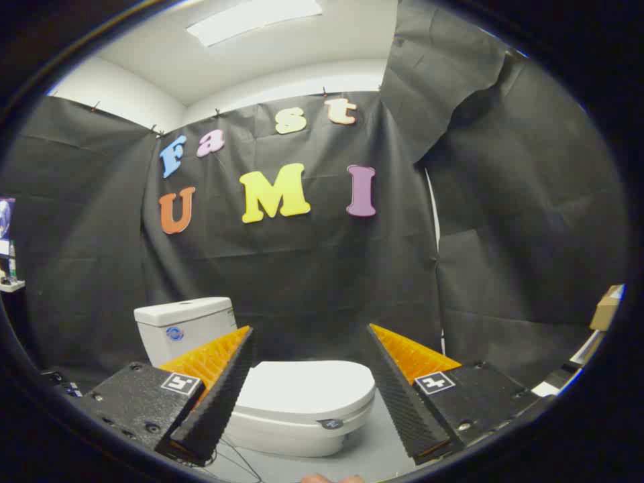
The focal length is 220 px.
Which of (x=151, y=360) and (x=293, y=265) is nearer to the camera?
(x=151, y=360)

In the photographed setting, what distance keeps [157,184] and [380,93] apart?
177.5cm

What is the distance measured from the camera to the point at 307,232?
1.141 meters

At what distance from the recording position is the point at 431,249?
95.1 centimetres

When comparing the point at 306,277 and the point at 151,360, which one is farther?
the point at 306,277

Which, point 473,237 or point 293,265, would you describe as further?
point 293,265

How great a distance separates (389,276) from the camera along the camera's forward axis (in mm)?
1095

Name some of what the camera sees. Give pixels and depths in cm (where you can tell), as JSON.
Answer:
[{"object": "grey floor", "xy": [369, 452]}, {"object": "tank", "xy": [181, 327], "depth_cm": 44.6}, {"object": "screen", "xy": [2, 231]}, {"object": "bowl", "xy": [286, 436]}, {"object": "small round badge", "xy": [330, 424]}]

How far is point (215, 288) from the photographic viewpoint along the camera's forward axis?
3.865 feet

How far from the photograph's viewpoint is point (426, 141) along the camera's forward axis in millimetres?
845

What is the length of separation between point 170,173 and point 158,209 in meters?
0.327

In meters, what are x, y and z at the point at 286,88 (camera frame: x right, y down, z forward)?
(-0.266, -1.447, 1.308)

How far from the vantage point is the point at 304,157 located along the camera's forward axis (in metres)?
1.158

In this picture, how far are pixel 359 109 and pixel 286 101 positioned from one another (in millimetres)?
532

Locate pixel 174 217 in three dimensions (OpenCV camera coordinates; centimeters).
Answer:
(-99.7, -19.7, 121.3)

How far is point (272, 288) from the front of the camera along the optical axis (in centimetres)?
116.5

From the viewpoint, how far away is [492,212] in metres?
0.613

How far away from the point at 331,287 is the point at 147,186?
1578mm
